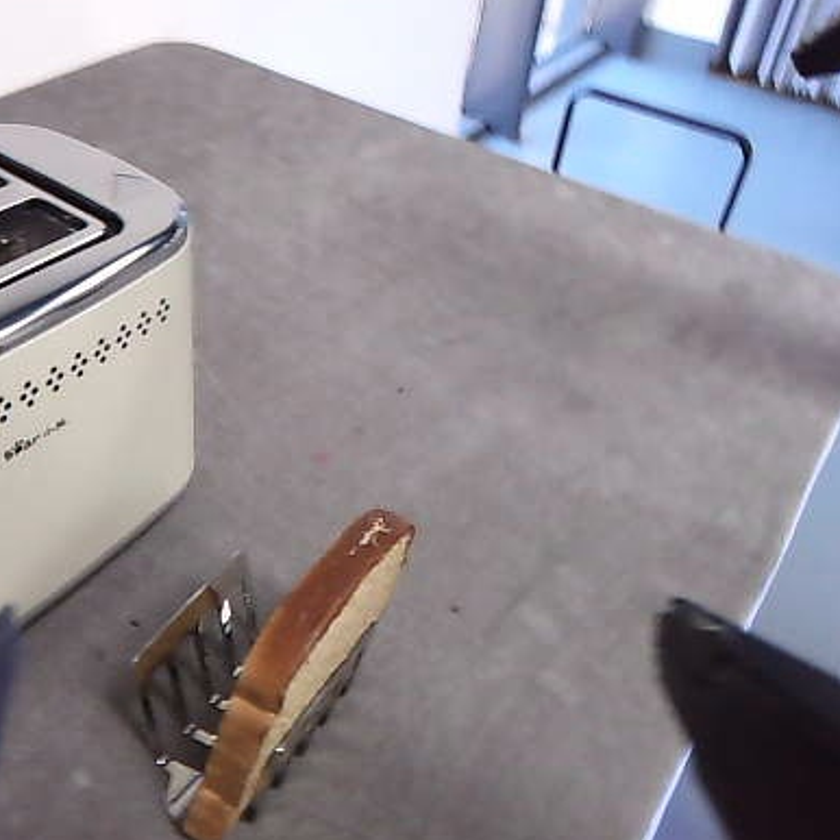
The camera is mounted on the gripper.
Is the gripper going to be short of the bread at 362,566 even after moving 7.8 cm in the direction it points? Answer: Yes.
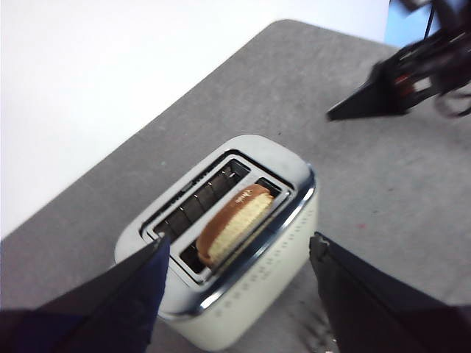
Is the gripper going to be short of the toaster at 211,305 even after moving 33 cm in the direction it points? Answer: No.
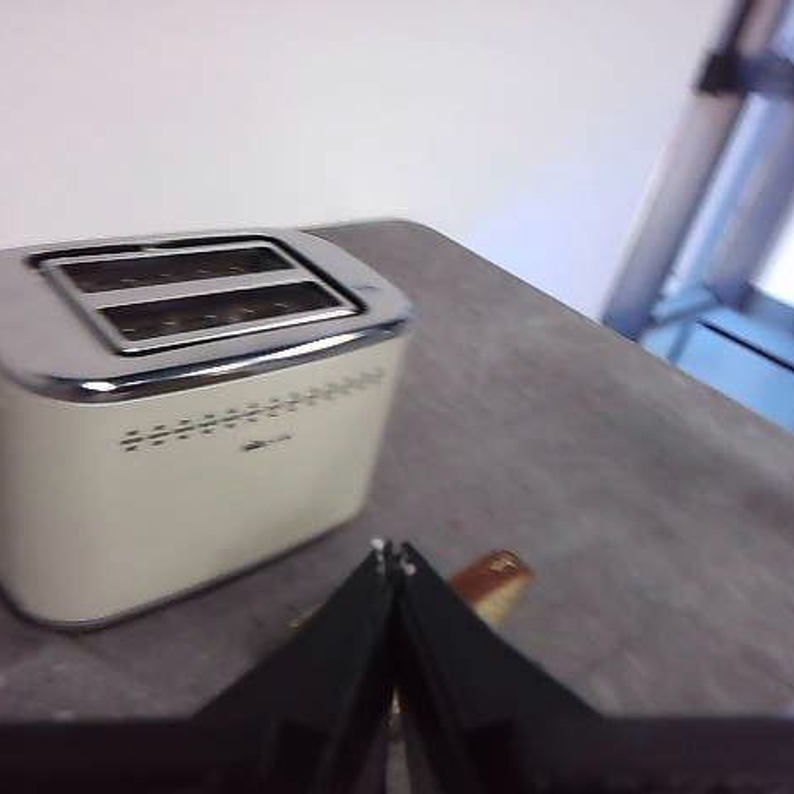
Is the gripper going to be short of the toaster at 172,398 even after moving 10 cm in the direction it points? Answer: Yes.
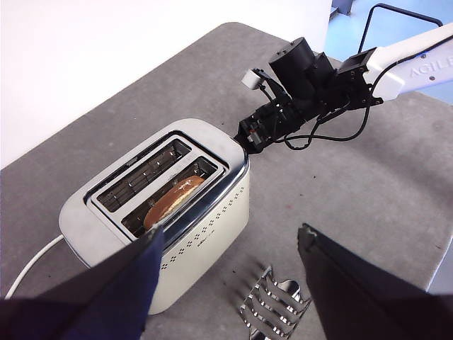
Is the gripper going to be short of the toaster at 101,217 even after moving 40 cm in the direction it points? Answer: No.
